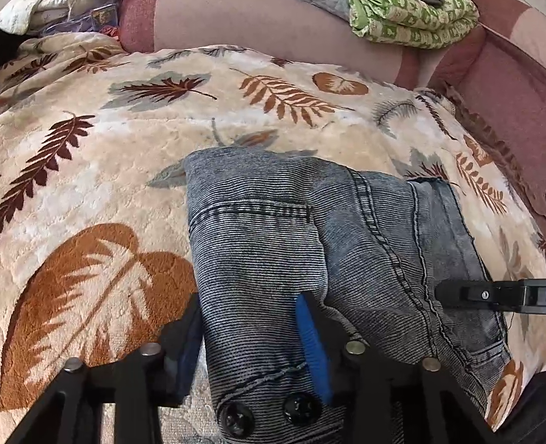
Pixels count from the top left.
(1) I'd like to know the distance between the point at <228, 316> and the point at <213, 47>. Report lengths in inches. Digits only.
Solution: 21.7
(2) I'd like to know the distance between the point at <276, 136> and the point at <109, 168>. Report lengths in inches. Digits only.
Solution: 6.8
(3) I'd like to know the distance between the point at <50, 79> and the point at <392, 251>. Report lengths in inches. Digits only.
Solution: 20.1
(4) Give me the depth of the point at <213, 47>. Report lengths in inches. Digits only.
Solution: 18.1
